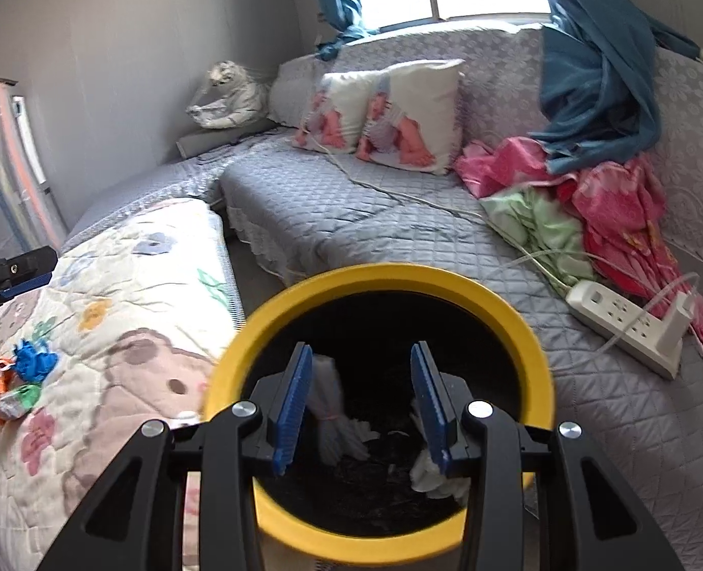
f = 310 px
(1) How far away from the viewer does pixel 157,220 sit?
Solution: In camera coordinates, pixel 157,220 has a depth of 486 mm.
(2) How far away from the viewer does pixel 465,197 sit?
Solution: In camera coordinates, pixel 465,197 has a depth of 684 mm.
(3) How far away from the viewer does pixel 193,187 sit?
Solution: In camera coordinates, pixel 193,187 has a depth of 1292 mm.
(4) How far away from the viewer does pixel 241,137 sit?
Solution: In camera coordinates, pixel 241,137 has a depth of 1844 mm.
